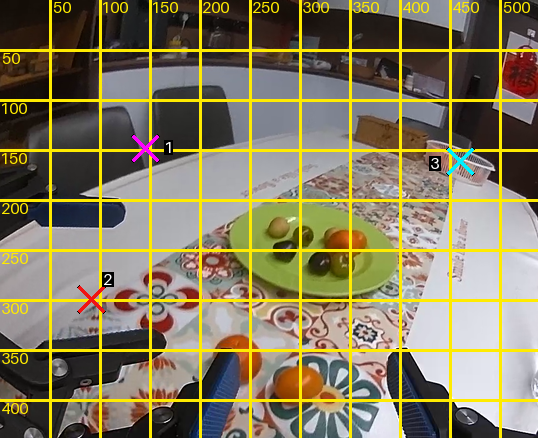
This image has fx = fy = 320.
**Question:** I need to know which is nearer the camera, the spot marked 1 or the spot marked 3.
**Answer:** The spot marked 3.

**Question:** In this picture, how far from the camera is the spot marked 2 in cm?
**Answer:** 29.7 centimetres.

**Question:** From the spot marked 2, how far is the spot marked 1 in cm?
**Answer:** 96.3 centimetres.

